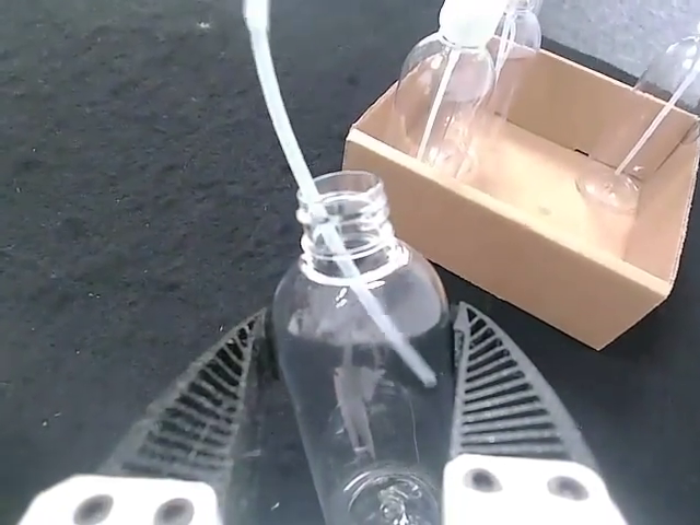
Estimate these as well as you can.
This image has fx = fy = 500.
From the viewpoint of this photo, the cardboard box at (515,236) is 227 millimeters away.
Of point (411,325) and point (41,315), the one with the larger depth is point (41,315).
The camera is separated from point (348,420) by 123 millimeters.
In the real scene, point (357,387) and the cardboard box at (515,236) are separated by 137 millimeters, point to point.
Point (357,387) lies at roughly 119 millimeters from the camera.
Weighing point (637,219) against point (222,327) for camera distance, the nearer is point (222,327).
